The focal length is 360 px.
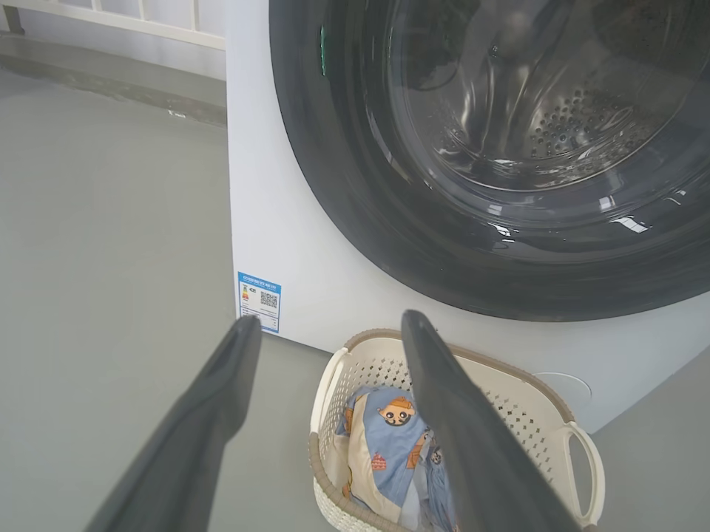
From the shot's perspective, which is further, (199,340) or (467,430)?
(199,340)

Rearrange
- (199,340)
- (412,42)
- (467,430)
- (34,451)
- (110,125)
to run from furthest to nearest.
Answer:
(110,125) → (199,340) → (34,451) → (412,42) → (467,430)

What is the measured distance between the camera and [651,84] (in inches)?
12.86

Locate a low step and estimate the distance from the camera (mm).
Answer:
[91, 70], 1251 mm

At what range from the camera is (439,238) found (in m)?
0.388

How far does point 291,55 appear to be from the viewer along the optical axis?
1.026 ft

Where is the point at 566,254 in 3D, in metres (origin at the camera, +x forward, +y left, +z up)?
(0.366, -0.209, 0.011)

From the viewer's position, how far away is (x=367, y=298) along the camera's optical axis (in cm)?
48.7

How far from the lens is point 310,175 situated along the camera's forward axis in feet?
1.220

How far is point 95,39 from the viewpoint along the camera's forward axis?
133.9 centimetres

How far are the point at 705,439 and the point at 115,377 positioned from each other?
0.970 meters

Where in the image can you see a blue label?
[259,302]

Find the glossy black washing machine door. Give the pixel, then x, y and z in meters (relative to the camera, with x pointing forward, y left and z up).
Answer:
(534,185), at (0.400, -0.192, 0.085)

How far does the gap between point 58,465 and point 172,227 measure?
51.0 cm

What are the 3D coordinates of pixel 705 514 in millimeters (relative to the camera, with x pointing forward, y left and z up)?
(502, -516, -365)

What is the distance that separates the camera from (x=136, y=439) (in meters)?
0.441

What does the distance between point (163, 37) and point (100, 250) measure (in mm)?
910

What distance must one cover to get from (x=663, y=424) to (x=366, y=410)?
54.7 cm

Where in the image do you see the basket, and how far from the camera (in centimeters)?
(538, 414), 46.1 centimeters

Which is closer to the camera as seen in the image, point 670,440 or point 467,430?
point 467,430

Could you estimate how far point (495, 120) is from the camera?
0.379 meters
